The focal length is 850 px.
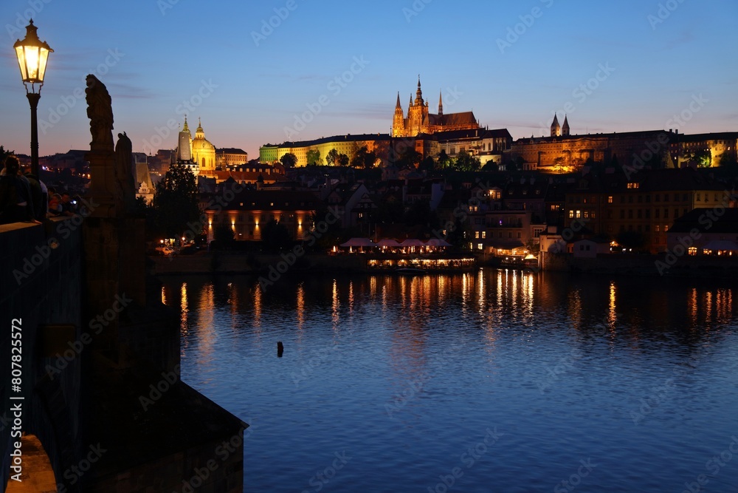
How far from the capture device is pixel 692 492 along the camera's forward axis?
21844 mm

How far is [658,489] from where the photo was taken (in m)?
22.0

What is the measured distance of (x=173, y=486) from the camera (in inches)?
516

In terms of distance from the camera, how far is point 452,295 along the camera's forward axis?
6781 cm

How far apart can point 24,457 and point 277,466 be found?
16.1 metres

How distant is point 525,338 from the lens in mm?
46438

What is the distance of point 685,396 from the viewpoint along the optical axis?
32.1 meters

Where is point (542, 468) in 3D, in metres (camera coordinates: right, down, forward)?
(4.81, 6.15, 23.47)

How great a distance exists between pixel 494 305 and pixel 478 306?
123 centimetres

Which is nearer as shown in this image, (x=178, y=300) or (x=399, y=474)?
(x=399, y=474)

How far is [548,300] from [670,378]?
28.5 meters

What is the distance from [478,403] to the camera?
30766 mm

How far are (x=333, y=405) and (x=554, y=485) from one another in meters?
9.95

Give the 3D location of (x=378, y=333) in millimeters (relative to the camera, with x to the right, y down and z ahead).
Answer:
(562, 4913, 47844)

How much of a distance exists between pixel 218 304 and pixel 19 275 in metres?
54.1

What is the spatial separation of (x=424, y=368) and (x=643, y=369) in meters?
9.68

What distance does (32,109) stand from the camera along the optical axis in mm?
10258

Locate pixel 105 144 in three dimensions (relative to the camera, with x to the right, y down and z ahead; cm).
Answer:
(-443, -171, 1425)

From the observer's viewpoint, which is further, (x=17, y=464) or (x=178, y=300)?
(x=178, y=300)

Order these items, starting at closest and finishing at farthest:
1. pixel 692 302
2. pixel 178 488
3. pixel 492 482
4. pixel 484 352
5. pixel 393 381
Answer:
1. pixel 178 488
2. pixel 492 482
3. pixel 393 381
4. pixel 484 352
5. pixel 692 302

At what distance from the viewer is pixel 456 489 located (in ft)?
71.9

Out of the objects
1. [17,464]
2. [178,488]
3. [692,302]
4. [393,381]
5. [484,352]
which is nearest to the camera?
[17,464]

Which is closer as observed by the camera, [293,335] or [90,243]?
[90,243]
